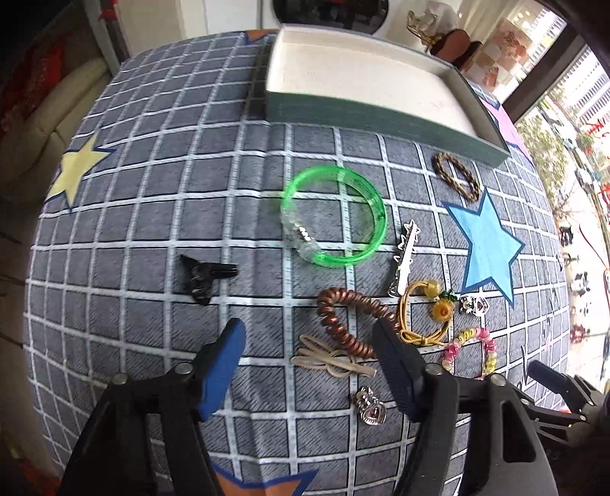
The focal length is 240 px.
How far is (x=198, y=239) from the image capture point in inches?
6.12

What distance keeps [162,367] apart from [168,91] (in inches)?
11.69

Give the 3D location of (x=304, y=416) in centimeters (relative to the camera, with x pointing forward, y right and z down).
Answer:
(13.4, -0.2, 10.4)

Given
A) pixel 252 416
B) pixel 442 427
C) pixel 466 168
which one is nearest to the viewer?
pixel 442 427

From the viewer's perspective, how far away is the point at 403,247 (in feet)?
0.55

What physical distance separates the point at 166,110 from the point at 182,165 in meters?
0.10

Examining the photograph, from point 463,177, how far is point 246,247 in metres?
0.23

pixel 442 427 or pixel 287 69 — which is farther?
pixel 287 69

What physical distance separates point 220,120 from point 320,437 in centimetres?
27.8

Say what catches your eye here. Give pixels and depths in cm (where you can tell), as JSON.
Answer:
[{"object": "green bangle", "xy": [336, 217]}, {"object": "sofa", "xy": [46, 122]}, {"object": "braided ring", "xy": [458, 175]}, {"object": "copper spiral tie", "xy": [351, 320]}, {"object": "black clip", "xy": [204, 278], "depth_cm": 14.2}, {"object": "silver heart charm", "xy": [370, 410], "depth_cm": 13.8}]

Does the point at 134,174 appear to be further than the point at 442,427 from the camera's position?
Yes

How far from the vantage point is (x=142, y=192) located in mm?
160

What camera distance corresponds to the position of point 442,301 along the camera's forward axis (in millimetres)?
156

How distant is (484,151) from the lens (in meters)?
0.19

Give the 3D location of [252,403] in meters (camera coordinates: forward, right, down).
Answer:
(0.132, -0.036, 0.094)

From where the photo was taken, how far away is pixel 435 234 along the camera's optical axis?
179 mm

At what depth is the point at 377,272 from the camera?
0.540ft

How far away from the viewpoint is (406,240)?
0.547ft
